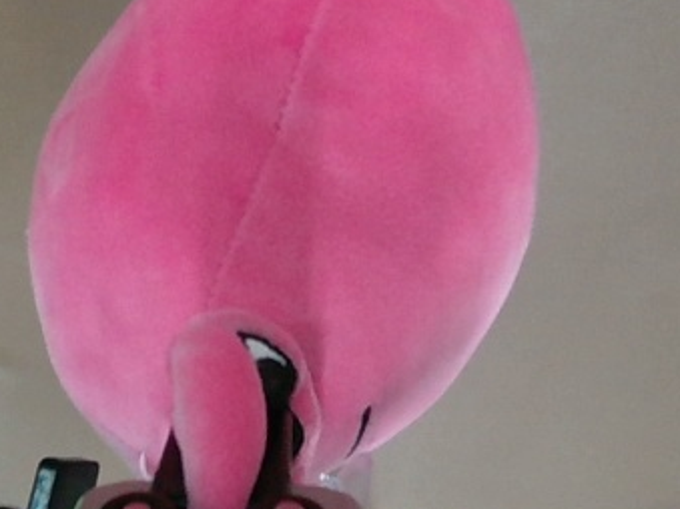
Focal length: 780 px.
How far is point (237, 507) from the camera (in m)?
0.128
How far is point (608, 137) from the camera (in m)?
0.583
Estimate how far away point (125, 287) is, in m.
0.166
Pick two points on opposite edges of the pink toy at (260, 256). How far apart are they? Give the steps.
Real size ≈ 12.1 cm
Opposite edges: (61, 105), (439, 393)
Apparent size = √((439 − 61)² + (393 − 105)²) = 475 px
